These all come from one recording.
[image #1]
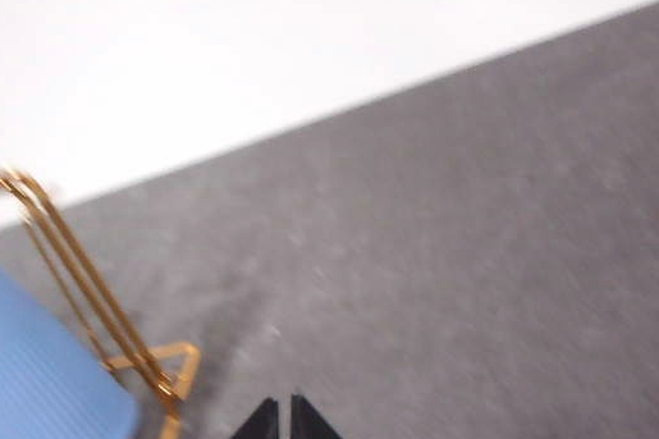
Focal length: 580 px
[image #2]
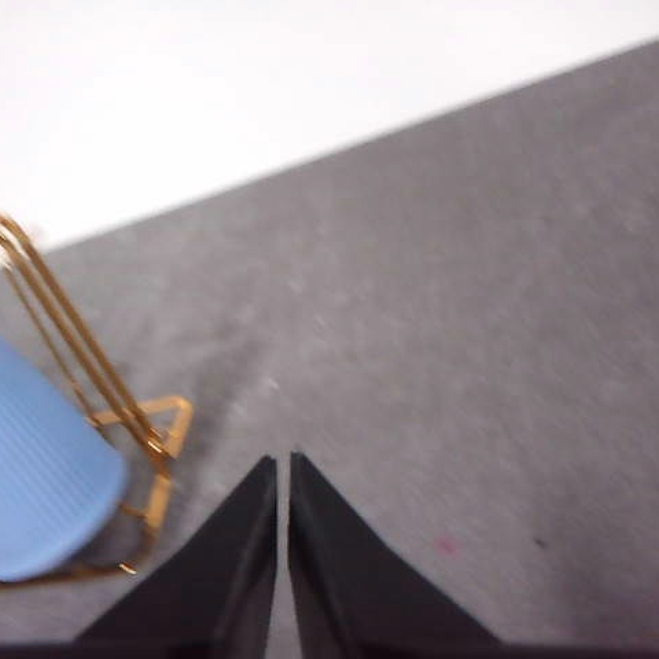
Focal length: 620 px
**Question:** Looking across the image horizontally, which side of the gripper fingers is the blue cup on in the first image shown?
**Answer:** Left

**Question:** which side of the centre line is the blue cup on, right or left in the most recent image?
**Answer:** Left

